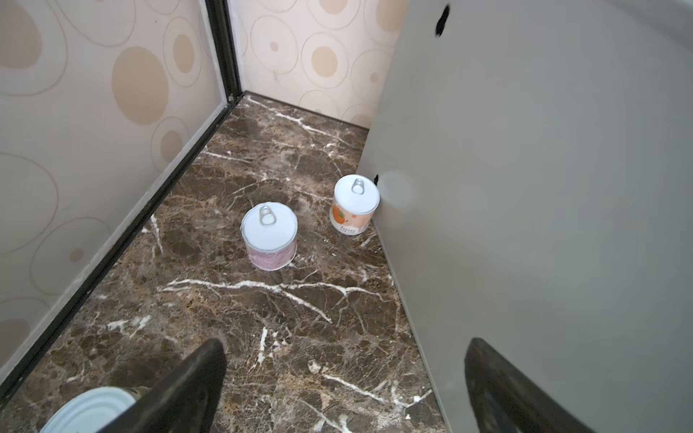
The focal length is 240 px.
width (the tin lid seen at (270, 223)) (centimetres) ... 7
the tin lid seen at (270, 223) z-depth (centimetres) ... 34
